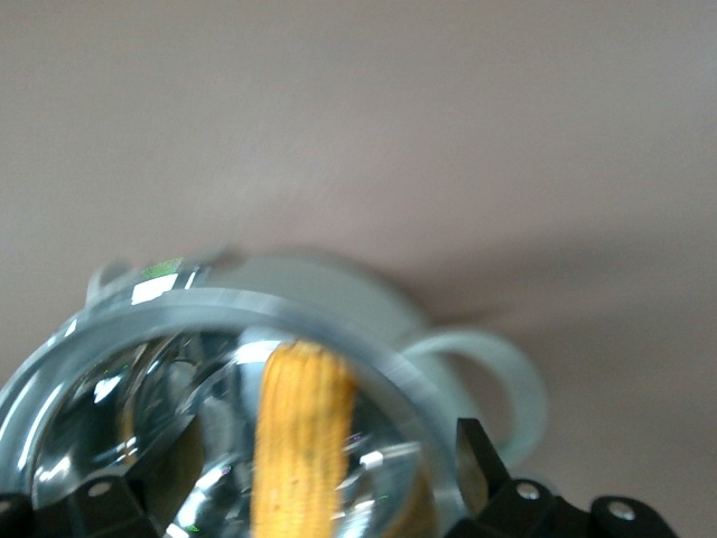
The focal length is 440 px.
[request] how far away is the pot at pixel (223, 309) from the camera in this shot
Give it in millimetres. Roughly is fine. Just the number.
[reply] 195
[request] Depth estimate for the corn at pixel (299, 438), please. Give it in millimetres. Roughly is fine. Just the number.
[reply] 201
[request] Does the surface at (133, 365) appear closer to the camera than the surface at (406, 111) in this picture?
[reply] Yes.
